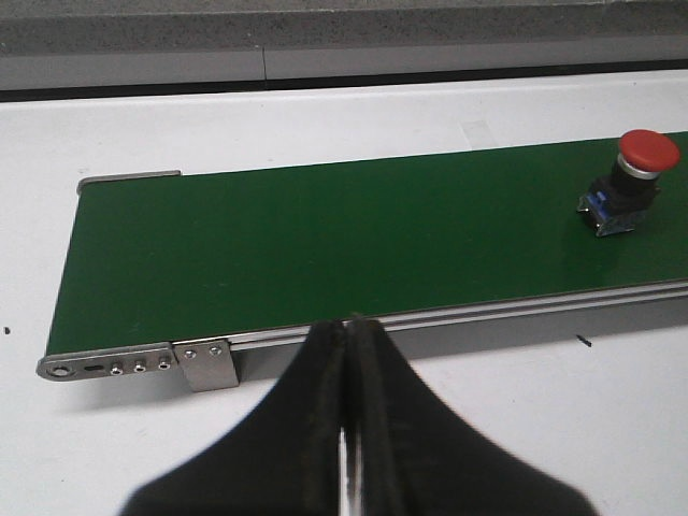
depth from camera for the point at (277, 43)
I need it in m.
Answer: 0.558 meters
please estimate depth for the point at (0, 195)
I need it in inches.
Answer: 19.2 inches
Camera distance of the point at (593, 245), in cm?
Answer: 38.8 centimeters
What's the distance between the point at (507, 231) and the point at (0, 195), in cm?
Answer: 44.9 centimeters
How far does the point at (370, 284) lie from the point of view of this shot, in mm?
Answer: 359 millimeters
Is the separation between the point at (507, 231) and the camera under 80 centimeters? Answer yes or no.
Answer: Yes
